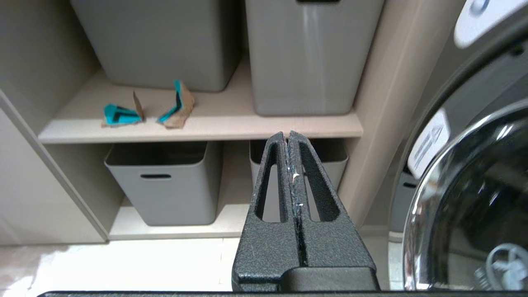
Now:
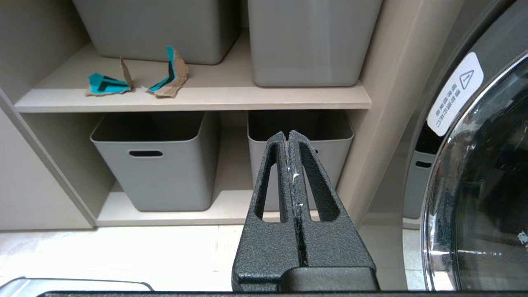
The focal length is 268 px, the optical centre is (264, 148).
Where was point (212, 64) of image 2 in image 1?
[215, 92]
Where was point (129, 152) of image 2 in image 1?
[140, 175]
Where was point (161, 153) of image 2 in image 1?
[169, 176]
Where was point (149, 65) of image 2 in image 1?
[157, 94]
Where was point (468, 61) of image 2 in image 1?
[440, 115]
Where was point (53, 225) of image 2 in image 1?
[69, 239]
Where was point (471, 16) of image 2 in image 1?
[442, 75]
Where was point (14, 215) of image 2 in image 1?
[33, 231]
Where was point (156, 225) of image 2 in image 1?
[164, 239]
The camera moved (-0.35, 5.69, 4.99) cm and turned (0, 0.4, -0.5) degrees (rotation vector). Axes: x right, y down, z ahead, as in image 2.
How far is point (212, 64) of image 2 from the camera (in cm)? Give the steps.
Match in image 1: (215, 92)
Lens distortion: small
With the camera's turn undone = (215, 92) rotated by (0, -0.4, 0.5) degrees = (214, 91)
Disparity in y = 91 − 64 = 27 px
Pixels from centre = 91 − 148 = -57 px
Depth = (focal length × move down − pixels from centre × move ahead) / disparity = (268 × 5.69 − (-57) × 4.99) / 27 = (1524.92 − (-284.43)) / 27 = 1809.35 / 27 = 67.0 cm
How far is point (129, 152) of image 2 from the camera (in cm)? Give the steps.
Match in image 1: (140, 175)
Lens distortion: small
With the camera's turn undone = (140, 175) rotated by (0, -0.4, 0.5) degrees = (137, 174)
Disparity in y = 174 − 152 = 22 px
Pixels from centre = 174 − 148 = 26 px
Depth = (focal length × move down − pixels from centre × move ahead) / disparity = (268 × 5.69 − 26 × 4.99) / 22 = (1524.92 − 129.74) / 22 = 1395.18 / 22 = 63.4 cm
